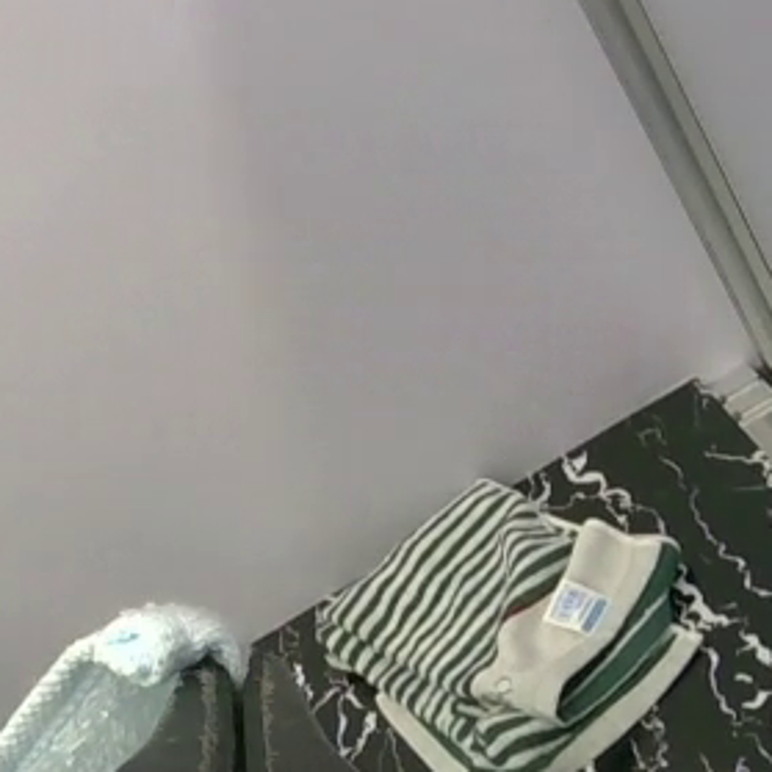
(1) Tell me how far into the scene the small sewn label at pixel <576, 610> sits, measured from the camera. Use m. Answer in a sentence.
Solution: The depth of the small sewn label at pixel <576, 610> is 0.744 meters.
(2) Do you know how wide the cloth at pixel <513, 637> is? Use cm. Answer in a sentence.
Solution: The breadth of the cloth at pixel <513, 637> is about 22.6 centimeters.
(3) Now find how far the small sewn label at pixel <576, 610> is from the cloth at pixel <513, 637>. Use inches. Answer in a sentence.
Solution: The Euclidean distance from the cloth at pixel <513, 637> to the small sewn label at pixel <576, 610> measures 1.9 inches.
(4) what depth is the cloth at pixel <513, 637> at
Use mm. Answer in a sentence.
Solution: The z-distance from the camera to the cloth at pixel <513, 637> is 754 millimeters.
